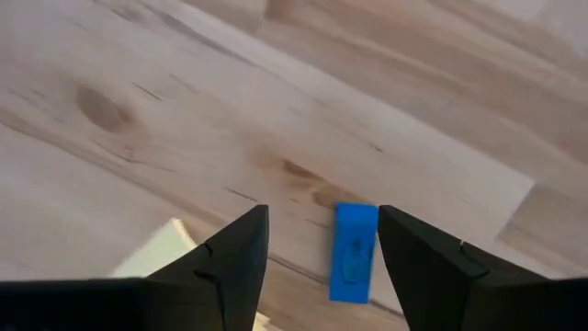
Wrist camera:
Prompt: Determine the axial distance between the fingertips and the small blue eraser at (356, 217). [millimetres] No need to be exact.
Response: 29 millimetres from the fingertips.

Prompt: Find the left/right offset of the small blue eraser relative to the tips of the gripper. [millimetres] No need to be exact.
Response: My estimate is 16 millimetres right.

